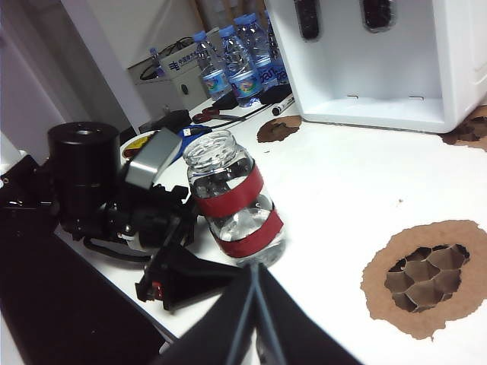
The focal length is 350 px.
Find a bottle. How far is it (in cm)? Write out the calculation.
Position in the image: (244, 80)
Opposite edges: (223, 28), (253, 102)
Size in the image = sqrt((253 - 223)**2 + (102 - 28)**2) = 80 px
Actual size ~ 16.1 cm
Depth = focal length * actual size / size in the image = 350 * 16.1 / 80 = 70.4 cm
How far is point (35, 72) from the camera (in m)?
3.509
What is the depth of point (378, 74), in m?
0.468
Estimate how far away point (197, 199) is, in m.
0.286
